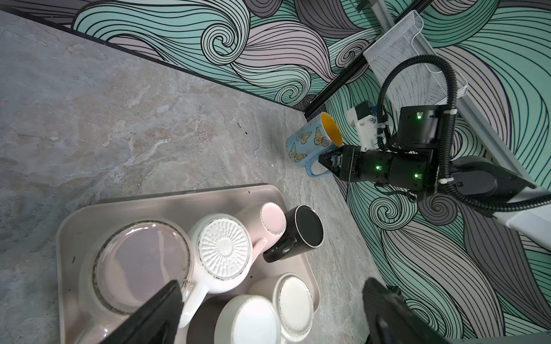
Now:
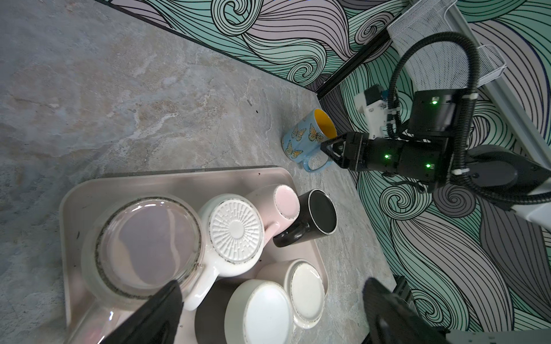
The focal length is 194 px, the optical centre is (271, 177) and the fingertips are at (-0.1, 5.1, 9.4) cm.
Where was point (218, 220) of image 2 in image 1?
[207, 239]
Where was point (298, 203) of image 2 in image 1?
[284, 219]
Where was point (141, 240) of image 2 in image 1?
[134, 260]
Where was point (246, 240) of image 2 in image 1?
[234, 256]
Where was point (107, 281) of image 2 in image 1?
[103, 300]
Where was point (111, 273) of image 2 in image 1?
[107, 292]
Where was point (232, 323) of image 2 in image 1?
[221, 338]
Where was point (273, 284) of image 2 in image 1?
[261, 298]
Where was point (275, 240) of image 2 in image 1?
[265, 256]
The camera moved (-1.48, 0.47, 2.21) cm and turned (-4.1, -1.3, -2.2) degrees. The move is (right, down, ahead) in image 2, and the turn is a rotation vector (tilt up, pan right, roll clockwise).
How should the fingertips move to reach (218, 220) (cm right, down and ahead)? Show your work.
In image 1: (207, 239)
Lens distortion: small
Without the rotation = (207, 239) rotated by (4.1, 1.3, 2.2) degrees = (211, 221)
Disparity in x = 211 - 218 = -7 px, too small to triangulate
Depth by eye ≈ 22.4 cm
Right of the camera ≈ -6.1 cm
Down from the camera ≈ 4.7 cm
From the fingertips = (right, down, depth) - fingertips = (-6.1, 4.7, 22.4) - (-0.1, 5.1, 9.4) = (-6.0, -0.4, 13.0) cm
Would closing now pinch that exact spot? no
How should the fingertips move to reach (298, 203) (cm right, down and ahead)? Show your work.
In image 1: (284, 219)
Lens distortion: small
Without the rotation = (284, 219) rotated by (4.1, 1.3, 2.2) degrees = (287, 205)
Disparity in x = 287 - 298 = -11 px
Pixels from centre = 287 - 271 = 16 px
Depth = (focal length · move right - pixels from centre · move ahead) / disparity = (194 · (-1.48) - 16 · 2.21) / (-11) = (-287.12 - 35.36) / (-11) = -322.48 / (-11) = 29.3 cm
Right of the camera = (x - centre x) · depth / focal length = (298 - 271) · 29.3 / 194 = 4.1 cm
Down from the camera = (y - centre y) · depth / focal length = (203 - 177) · 29.3 / 194 = 3.9 cm
From the fingertips = (right, down, depth) - fingertips = (4.1, 3.9, 29.3) - (-0.1, 5.1, 9.4) = (4.2, -1.2, 19.9) cm
Would closing now pinch that exact spot? no
